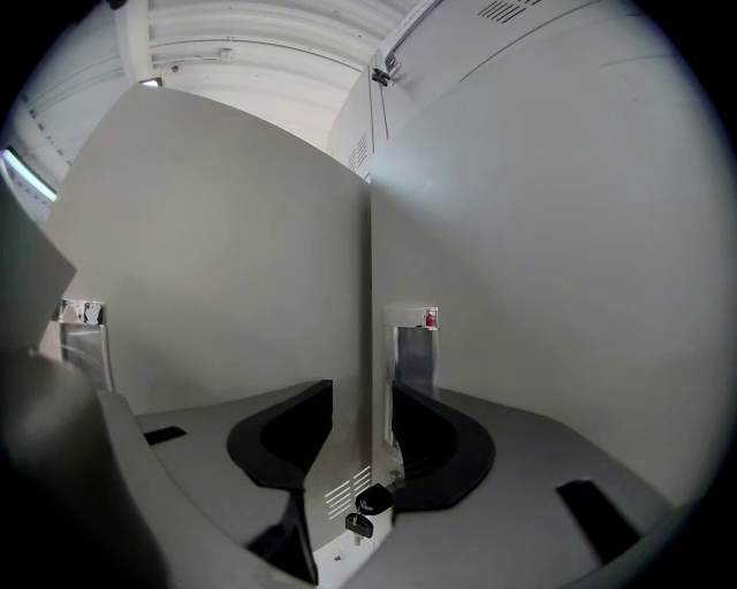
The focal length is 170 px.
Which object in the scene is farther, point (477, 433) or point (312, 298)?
point (312, 298)

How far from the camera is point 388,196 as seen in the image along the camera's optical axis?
0.404 ft

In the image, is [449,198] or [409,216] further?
[409,216]

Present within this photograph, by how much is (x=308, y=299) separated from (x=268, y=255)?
0.039 metres

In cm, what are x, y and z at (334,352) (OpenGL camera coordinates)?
(-2.5, -4.5, -13.0)

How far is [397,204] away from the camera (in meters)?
0.119

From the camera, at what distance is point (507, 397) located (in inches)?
2.38

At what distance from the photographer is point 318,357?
0.392 feet

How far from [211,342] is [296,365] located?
0.054 meters

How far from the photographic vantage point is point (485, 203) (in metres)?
0.071

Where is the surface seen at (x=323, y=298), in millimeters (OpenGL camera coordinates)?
(-32, -3, -128)

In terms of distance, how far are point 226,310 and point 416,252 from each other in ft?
0.380

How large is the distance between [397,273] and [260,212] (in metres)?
0.100

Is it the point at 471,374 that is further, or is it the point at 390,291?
the point at 390,291

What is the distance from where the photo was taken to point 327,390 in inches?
3.88

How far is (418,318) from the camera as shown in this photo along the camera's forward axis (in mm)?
105

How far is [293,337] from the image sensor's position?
4.25 inches

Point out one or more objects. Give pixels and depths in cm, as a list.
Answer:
- silver handle plate (413, 344): 10.6 cm
